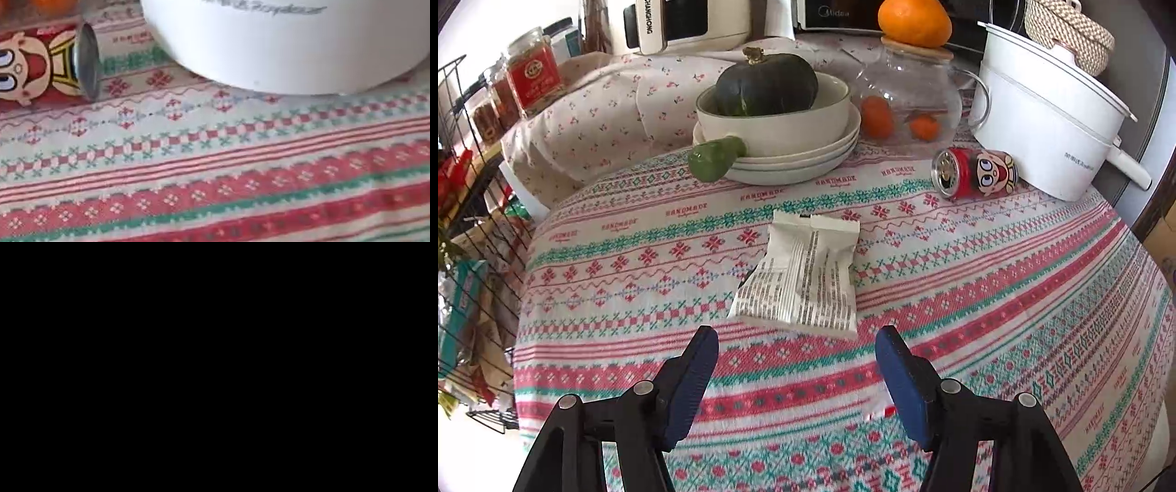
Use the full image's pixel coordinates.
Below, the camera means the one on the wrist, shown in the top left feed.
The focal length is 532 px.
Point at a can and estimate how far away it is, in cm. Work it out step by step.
Position in the image: (25, 72)
Opposite edges: (21, 31), (32, 104)
Size in pixels = sqrt((32 - 21)^2 + (104 - 31)^2) = 74 px
Actual size ≈ 4.6 cm
Depth = focal length * actual size / size in pixels = 532 * 4.6 / 74 = 33.1 cm
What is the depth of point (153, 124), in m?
0.322
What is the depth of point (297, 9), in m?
0.258
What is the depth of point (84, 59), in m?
0.320
